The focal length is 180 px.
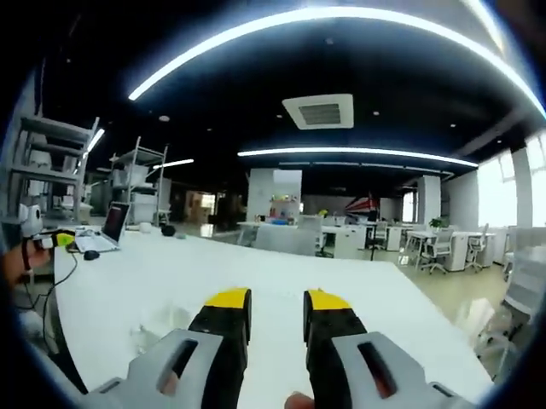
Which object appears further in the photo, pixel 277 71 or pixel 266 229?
pixel 277 71

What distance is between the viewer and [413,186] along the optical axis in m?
4.864

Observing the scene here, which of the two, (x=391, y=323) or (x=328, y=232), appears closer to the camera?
(x=391, y=323)

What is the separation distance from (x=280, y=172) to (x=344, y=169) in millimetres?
2110

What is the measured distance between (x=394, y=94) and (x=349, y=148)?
194.3 cm

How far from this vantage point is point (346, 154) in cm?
434.0

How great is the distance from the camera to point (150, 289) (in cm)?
41.3

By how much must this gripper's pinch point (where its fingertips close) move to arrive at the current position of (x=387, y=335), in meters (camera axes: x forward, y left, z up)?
(0.145, -0.240, -0.240)

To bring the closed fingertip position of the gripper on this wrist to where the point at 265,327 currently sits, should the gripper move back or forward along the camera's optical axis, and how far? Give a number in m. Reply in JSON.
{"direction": "forward", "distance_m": 0.218}

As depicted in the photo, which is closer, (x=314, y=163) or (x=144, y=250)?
(x=144, y=250)

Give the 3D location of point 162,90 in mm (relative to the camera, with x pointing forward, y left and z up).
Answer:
(1915, 1758, 1771)

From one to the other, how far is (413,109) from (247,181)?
478.8 cm

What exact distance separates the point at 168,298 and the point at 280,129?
342.5 cm

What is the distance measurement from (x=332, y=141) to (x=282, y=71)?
6.987 feet

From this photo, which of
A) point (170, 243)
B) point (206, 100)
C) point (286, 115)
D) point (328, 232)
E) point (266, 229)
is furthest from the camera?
point (328, 232)

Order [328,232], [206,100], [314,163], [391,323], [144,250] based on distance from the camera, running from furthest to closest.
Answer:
[314,163] → [328,232] → [206,100] → [144,250] → [391,323]

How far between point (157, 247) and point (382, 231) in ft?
18.582

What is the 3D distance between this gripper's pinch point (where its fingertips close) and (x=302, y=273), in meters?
0.678

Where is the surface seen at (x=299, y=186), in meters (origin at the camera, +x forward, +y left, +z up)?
(4.361, -0.526, 0.489)

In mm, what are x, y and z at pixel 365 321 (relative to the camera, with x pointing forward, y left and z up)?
(351, -225, -295)

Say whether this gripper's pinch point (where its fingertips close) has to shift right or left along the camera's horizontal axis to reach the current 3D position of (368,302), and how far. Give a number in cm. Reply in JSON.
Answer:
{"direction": "right", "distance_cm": 27.6}

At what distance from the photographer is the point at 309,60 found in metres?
1.543

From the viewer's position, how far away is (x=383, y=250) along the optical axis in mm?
4545

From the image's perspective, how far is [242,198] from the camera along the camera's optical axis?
5.487 meters

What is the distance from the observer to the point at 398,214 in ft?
16.101

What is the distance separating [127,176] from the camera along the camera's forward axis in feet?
7.233

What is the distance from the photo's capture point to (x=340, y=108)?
210.1 centimetres
